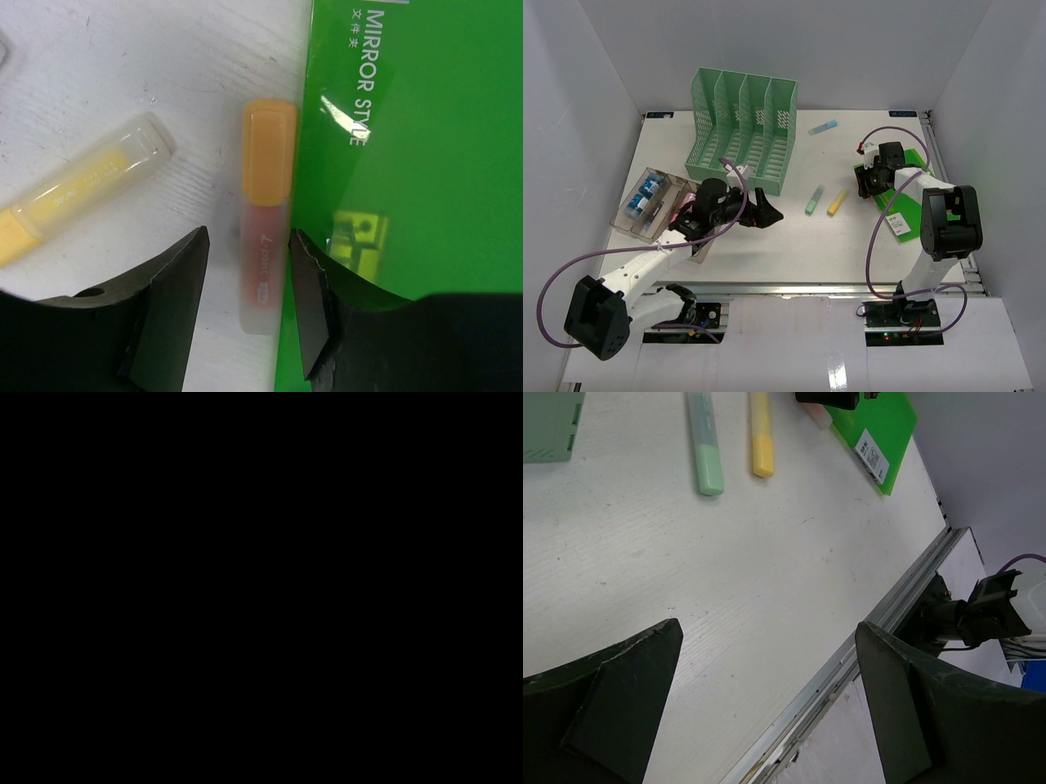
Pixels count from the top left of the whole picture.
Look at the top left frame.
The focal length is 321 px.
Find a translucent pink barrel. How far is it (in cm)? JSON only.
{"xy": [264, 228], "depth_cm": 14.7}
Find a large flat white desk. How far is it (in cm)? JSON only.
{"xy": [123, 74], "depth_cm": 14.3}
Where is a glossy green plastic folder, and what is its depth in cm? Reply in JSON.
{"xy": [408, 163], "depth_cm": 14.4}
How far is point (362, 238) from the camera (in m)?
0.155
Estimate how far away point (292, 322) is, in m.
0.172
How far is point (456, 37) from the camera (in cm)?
12.9
